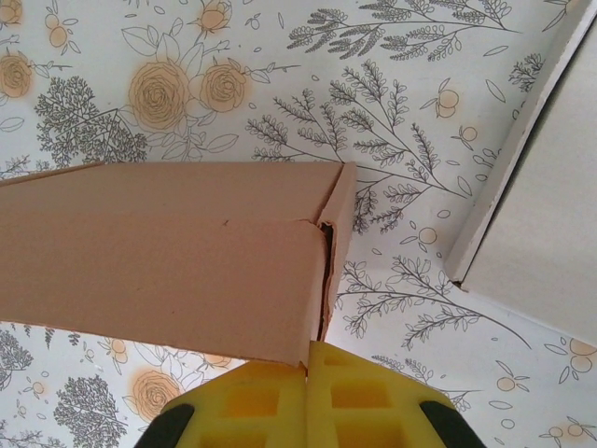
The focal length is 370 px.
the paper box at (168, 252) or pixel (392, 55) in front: The paper box at (168, 252).
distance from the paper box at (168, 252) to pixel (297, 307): 38 mm.
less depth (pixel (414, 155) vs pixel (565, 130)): Pixel (565, 130).
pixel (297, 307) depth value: 80 mm.
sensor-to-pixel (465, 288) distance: 163 mm.
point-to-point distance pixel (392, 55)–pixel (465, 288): 120 mm.
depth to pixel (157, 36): 210 mm.
